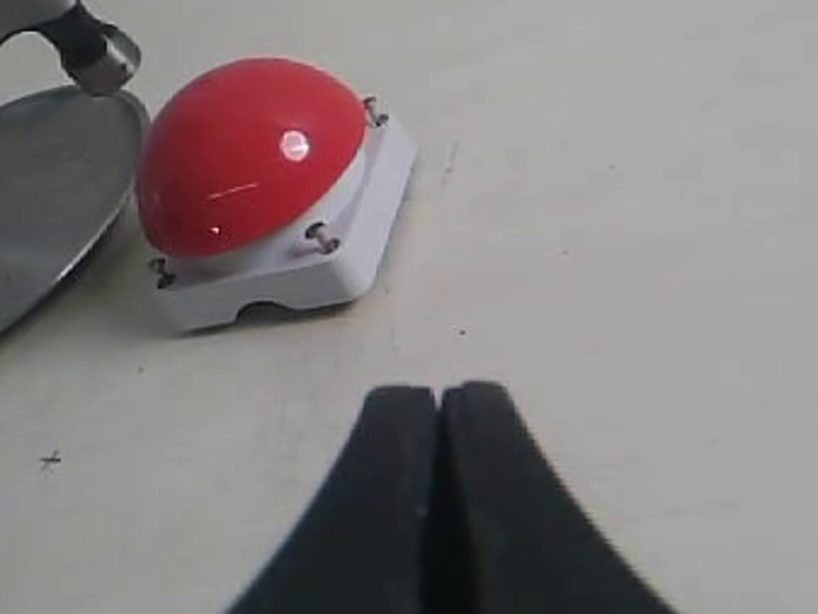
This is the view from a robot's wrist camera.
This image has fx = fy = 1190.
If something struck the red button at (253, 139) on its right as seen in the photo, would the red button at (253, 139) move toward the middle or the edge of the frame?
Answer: The edge.
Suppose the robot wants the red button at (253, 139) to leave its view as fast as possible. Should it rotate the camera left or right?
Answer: Right.
